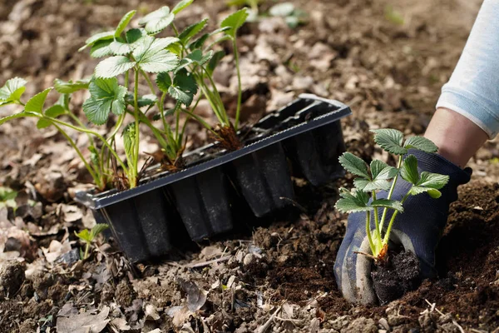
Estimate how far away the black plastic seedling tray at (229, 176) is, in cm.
172.5
